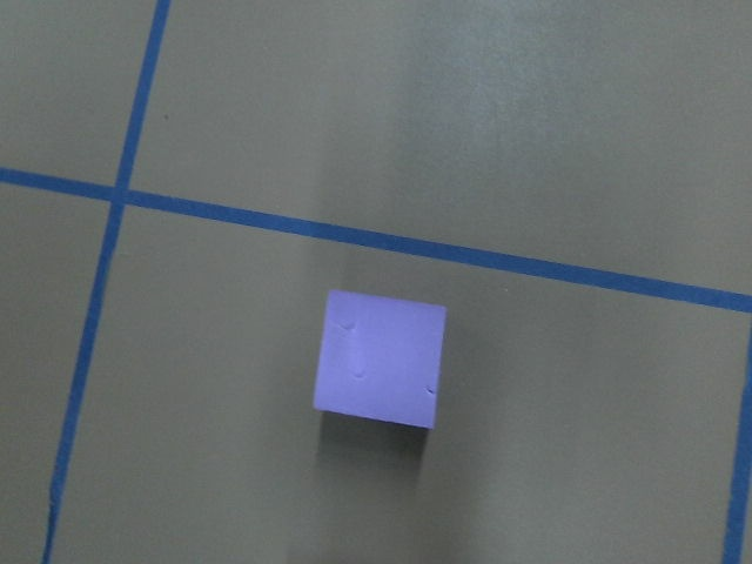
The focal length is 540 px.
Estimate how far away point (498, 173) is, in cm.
34.1
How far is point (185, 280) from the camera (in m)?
0.362
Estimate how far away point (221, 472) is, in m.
0.346
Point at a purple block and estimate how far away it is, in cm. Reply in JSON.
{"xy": [380, 358], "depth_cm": 27.9}
